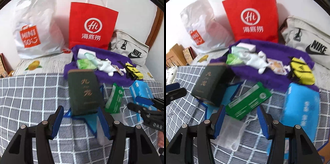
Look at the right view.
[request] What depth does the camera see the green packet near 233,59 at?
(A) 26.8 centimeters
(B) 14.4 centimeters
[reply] A
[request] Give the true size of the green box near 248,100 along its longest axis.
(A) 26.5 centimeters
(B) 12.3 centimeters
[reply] B
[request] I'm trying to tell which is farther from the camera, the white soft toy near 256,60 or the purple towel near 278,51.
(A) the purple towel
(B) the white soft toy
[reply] A
